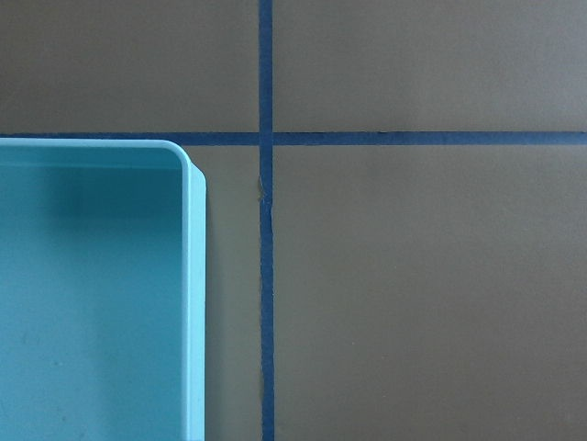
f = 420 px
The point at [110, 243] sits 32 cm from the camera.
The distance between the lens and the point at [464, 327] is 34 cm.
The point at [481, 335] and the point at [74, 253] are 32 cm apart.
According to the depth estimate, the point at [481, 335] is 34 cm from the camera.
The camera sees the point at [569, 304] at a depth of 34 cm.
